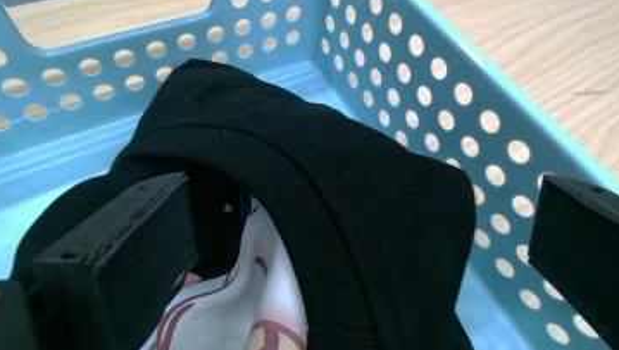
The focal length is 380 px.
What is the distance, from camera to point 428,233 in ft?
0.311

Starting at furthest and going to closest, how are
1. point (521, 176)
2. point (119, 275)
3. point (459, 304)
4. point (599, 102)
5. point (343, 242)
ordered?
point (599, 102), point (459, 304), point (521, 176), point (343, 242), point (119, 275)

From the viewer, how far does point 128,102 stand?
0.200 m

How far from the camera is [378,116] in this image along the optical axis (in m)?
0.199

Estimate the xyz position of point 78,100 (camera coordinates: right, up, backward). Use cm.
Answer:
(-11.2, 3.6, -18.6)

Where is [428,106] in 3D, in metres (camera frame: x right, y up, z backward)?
(0.053, 0.030, -0.162)

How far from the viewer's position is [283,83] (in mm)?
231

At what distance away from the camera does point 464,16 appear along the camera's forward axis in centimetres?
28.6

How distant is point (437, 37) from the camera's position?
0.472 feet

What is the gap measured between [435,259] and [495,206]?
72 millimetres

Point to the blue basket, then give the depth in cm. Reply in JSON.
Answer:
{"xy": [447, 76], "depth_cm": 14.6}

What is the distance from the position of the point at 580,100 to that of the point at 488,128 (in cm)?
16.5

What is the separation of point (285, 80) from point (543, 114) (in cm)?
15.0

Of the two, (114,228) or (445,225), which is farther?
(445,225)

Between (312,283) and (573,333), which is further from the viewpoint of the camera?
(573,333)

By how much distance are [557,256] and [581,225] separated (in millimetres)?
11

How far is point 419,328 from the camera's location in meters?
0.083

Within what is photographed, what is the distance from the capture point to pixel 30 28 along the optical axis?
0.241 meters

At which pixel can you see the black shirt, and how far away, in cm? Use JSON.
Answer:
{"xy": [369, 223], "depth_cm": 8.8}
